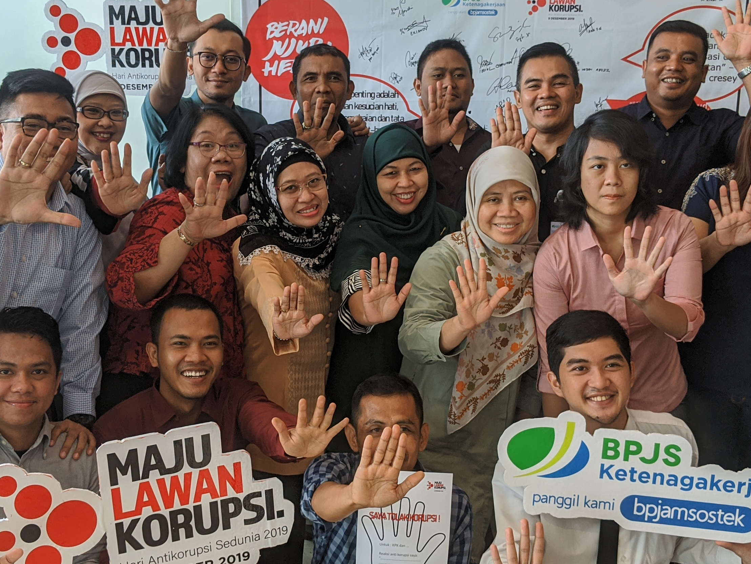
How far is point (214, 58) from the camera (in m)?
3.014
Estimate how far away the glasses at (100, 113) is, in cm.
289.4
